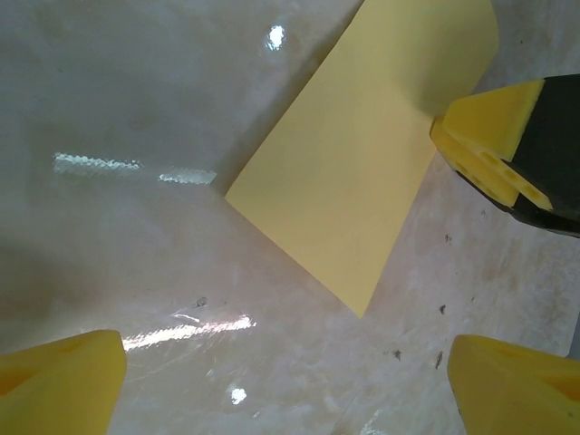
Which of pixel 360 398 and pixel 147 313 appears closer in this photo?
pixel 147 313

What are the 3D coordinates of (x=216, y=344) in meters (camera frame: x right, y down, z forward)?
(-0.027, 0.049, 0.140)

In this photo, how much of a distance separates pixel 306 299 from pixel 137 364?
7.7 cm

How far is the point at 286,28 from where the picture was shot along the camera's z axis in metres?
0.13

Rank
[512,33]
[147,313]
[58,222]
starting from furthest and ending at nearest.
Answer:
[512,33], [147,313], [58,222]

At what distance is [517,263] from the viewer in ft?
1.10

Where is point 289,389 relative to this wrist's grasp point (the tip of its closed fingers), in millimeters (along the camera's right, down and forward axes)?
(2, 47, 77)

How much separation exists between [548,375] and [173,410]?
121 mm

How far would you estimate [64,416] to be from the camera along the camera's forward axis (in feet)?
0.23

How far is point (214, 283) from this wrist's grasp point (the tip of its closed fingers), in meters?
0.05

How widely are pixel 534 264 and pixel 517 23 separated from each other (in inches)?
9.50

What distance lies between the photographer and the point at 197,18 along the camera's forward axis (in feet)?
0.37

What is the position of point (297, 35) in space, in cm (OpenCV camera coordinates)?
(0.5, -7.1, 13.6)

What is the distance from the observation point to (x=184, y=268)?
0.411ft

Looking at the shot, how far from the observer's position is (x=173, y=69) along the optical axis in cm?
11.0

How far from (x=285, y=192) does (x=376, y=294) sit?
9.1 centimetres

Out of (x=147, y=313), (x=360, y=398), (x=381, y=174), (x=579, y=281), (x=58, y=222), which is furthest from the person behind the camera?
(x=579, y=281)

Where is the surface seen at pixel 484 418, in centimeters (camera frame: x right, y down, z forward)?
(4.5, 4.4, 7.9)

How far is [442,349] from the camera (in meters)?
0.27

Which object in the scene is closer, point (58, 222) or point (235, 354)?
point (58, 222)

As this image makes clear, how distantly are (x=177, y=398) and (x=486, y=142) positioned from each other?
0.16 m

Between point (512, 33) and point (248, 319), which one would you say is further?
point (512, 33)

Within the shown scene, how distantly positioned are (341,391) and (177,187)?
0.486ft

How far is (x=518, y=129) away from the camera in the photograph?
0.14 m

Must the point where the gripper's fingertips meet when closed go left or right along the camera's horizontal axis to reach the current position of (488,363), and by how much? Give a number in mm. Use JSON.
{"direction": "right", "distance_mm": 44}

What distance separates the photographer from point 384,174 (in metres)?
0.18

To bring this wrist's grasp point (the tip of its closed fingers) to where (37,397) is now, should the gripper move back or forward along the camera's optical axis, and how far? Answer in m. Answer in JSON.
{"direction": "back", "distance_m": 0.030}
